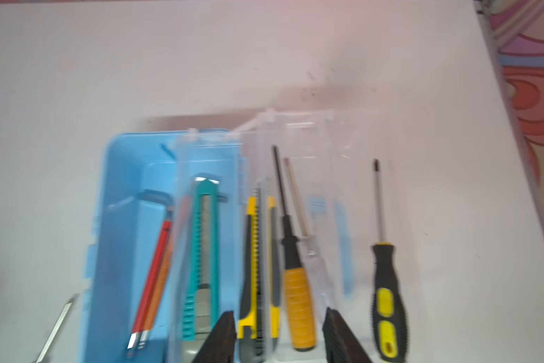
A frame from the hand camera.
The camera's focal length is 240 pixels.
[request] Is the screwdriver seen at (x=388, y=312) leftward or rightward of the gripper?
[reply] right
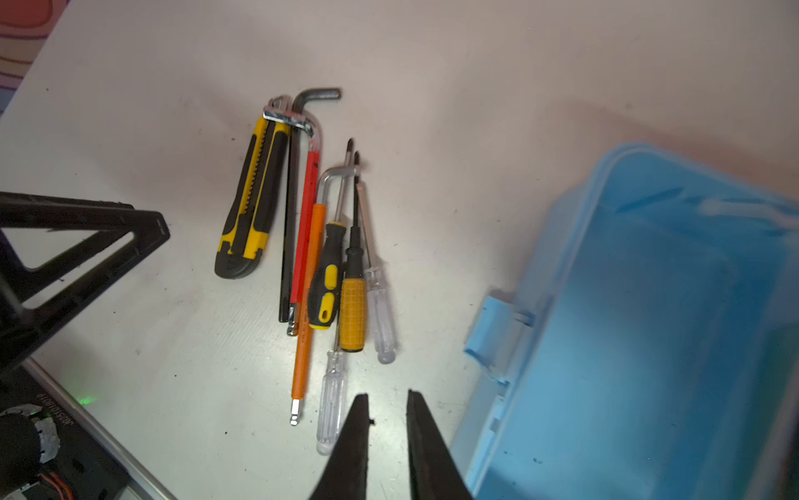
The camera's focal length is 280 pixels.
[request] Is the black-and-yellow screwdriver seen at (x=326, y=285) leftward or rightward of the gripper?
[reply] left
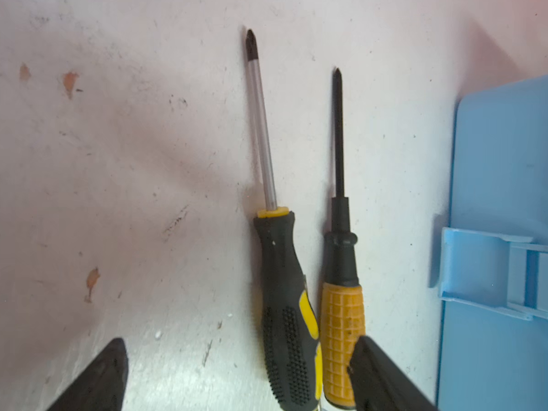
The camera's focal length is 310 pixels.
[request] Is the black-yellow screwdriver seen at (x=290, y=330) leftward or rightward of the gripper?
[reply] right
